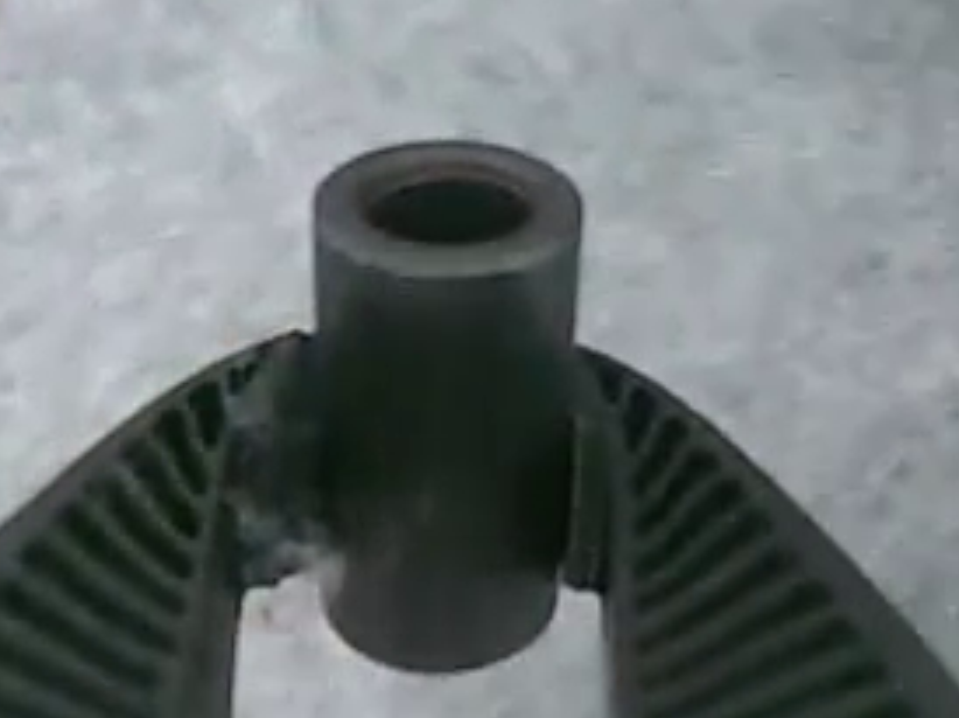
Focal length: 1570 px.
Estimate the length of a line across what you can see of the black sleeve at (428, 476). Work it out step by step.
True size ~ 4.2 cm
Edge pixels: (411, 671), (458, 141)
Size in pixels = sqrt((458 - 411)**2 + (671 - 141)**2) = 532 px
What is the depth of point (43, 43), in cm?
24.3
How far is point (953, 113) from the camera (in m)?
0.225
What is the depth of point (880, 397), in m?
0.225
